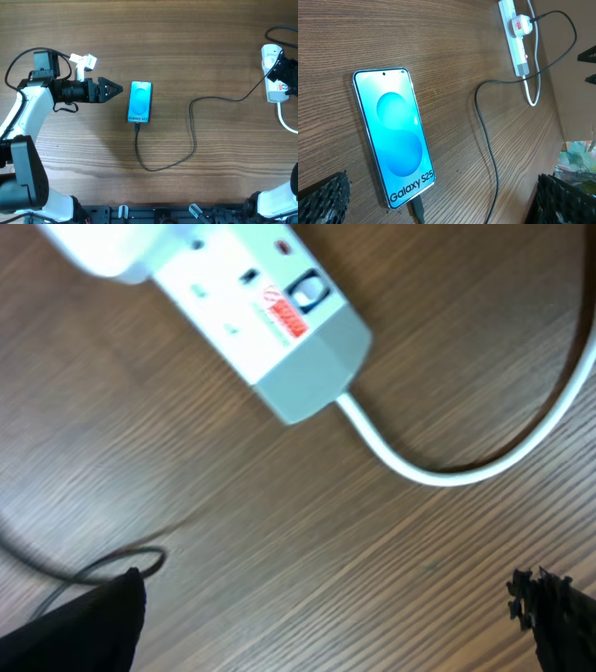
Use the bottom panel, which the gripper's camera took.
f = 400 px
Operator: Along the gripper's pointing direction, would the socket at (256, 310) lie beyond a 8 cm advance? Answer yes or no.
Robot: yes
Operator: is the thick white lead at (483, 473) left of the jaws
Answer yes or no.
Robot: no
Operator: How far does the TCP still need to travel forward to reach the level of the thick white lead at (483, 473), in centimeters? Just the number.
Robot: 15.1
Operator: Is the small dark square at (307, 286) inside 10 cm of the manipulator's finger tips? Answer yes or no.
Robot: no
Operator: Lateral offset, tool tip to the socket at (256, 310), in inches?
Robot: left 1.6
